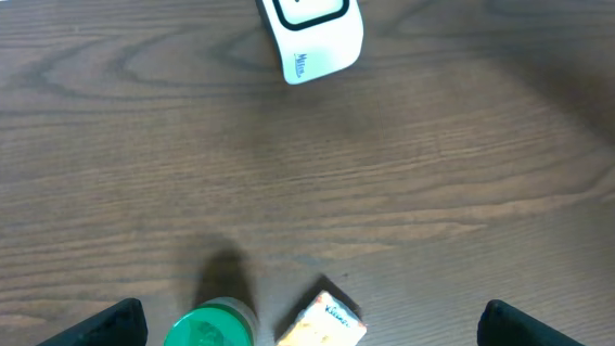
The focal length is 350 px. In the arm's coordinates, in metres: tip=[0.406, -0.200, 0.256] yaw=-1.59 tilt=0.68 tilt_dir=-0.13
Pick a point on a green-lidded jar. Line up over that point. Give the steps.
Green-lidded jar: at (212, 336)
Going straight down, the gripper lands at: (284, 287)
Offset right in the picture ≈ -0.054 m
Offset up in the picture ≈ -0.033 m
Picture right, in the arm's axes = (cos(yaw), sin(yaw)) = (cos(-1.59), sin(-1.59)) = (-0.019, -1.000)
Picture up, in the arm's axes = (-sin(yaw), cos(yaw)) = (1.000, -0.019)
Move = offset right × picture right + offset up × picture up = -0.054 × (-0.019, -1.000) + (-0.033) × (1.000, -0.019) = (-0.032, 0.055) m
New position = tip + move = (0.406, -0.200) + (-0.032, 0.055) = (0.374, -0.145) m
Distance to move = √((-0.032)² + 0.055²) = 0.064 m
Lined up before moving (within 0.02 m)? 0.064 ≥ 0.02, so no
